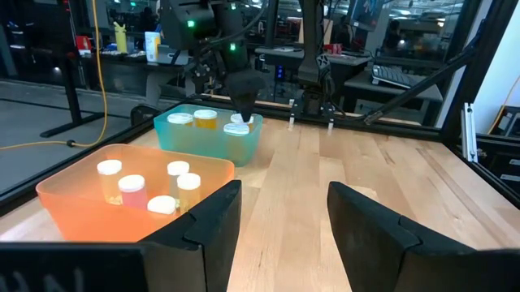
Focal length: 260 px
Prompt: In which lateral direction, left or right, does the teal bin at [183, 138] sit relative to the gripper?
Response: Left

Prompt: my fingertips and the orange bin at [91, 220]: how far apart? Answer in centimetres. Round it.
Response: Approx. 25 centimetres

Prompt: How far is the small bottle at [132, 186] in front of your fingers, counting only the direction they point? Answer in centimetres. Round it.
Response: Approx. 16 centimetres

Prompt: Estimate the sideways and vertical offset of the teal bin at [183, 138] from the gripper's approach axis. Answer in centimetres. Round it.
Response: 15 centimetres to the left / 9 centimetres down

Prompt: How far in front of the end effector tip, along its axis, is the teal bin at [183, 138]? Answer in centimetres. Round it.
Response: Approx. 35 centimetres

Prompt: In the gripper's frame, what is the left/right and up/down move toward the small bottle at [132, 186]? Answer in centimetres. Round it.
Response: 15 centimetres to the left / 8 centimetres down

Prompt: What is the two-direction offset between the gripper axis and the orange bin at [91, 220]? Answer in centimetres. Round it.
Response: 18 centimetres to the left / 10 centimetres down

